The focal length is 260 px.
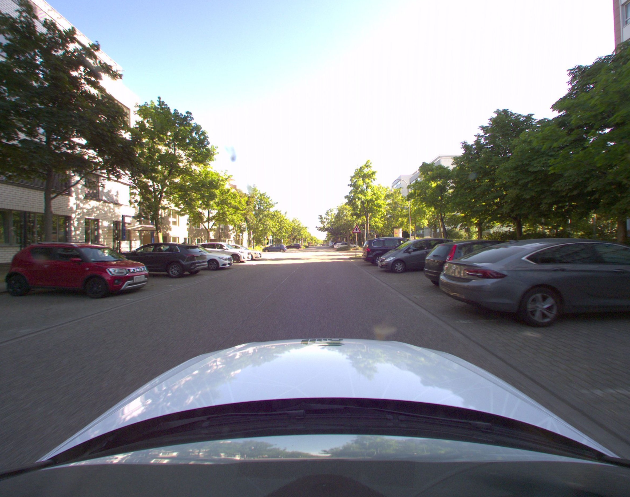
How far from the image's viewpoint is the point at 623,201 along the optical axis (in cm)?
939

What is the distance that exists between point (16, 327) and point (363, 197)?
2274cm

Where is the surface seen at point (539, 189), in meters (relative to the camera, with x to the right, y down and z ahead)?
(10.88, -2.83, 12.31)

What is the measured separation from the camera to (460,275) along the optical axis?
501 centimetres

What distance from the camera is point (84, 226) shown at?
1944cm

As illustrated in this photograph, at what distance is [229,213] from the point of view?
2624 cm

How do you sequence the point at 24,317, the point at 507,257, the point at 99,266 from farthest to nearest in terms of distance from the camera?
the point at 99,266 → the point at 24,317 → the point at 507,257

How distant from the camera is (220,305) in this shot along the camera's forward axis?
6557mm

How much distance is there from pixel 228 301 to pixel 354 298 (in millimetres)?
3390

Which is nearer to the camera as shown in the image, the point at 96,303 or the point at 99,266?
the point at 96,303

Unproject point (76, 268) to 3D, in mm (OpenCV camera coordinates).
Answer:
(-6958, 568, 7683)

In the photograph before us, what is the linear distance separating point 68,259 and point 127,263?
1.62 meters

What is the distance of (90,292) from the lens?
25.1 ft

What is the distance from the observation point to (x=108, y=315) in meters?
5.93

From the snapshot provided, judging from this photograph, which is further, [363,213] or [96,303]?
[363,213]

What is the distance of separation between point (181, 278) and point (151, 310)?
620 centimetres

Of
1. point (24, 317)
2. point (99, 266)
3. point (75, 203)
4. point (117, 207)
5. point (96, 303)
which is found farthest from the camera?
point (117, 207)

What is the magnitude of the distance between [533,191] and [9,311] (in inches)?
776

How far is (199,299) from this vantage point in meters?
7.44

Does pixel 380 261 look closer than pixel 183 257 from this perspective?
No

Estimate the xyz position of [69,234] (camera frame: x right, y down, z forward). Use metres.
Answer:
(-17.30, -1.00, 18.45)

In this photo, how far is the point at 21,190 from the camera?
1541 centimetres

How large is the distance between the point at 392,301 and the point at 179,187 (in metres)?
16.1
